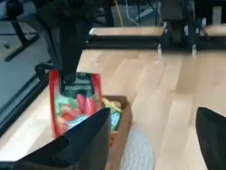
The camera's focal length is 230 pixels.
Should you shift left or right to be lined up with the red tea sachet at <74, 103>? left
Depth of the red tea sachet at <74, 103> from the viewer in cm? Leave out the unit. 22.8
